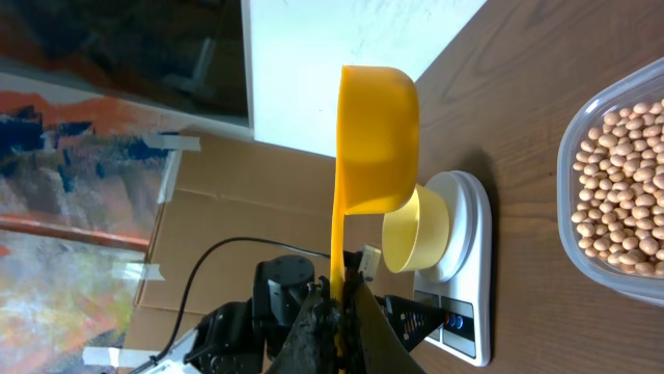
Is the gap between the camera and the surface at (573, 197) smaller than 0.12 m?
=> no
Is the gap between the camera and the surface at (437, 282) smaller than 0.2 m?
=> no
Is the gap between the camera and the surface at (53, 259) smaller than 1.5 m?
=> yes
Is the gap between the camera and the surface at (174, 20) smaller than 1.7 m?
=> yes
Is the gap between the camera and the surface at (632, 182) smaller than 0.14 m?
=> no
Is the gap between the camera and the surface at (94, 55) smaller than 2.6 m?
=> yes
